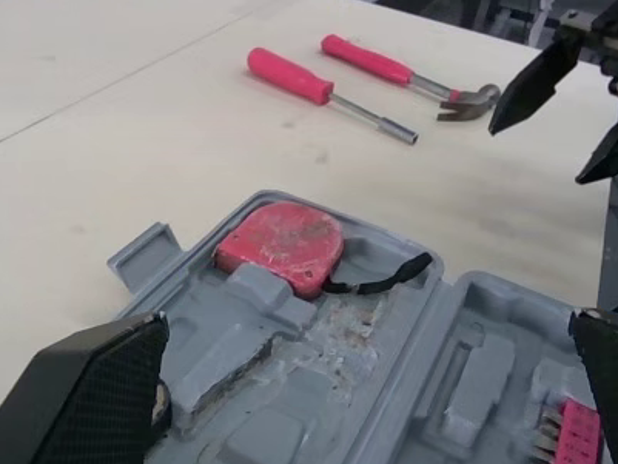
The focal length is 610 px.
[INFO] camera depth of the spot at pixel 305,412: 25.8 centimetres
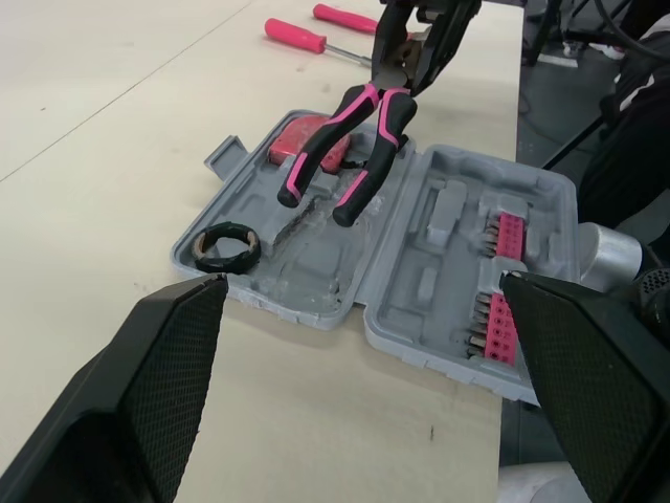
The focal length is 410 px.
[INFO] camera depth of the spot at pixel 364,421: 21.4 centimetres
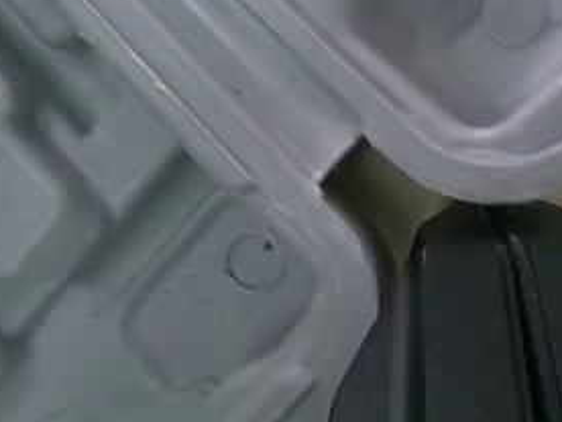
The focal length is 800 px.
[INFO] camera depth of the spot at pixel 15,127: 10.8 centimetres
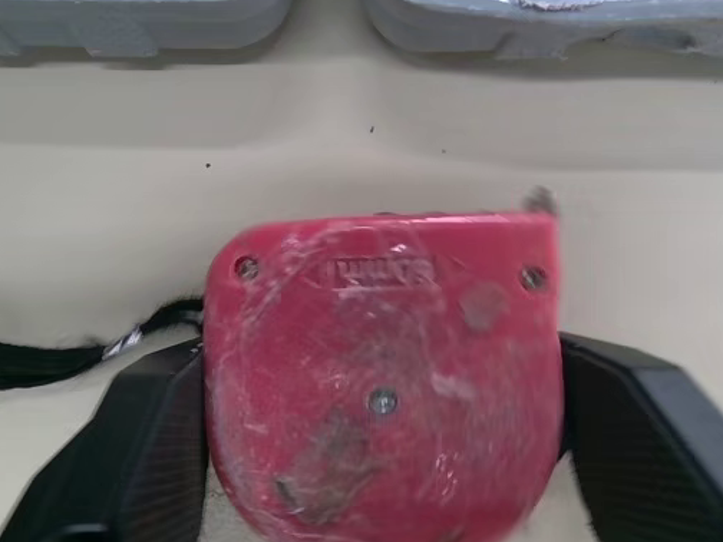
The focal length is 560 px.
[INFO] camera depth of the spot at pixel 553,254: 9.1 centimetres
